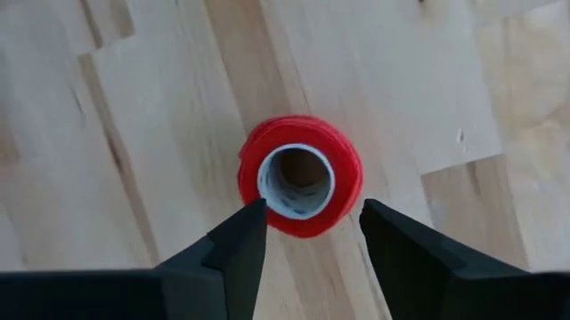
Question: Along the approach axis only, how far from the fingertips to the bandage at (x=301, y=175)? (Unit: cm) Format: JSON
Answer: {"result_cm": 5.6}

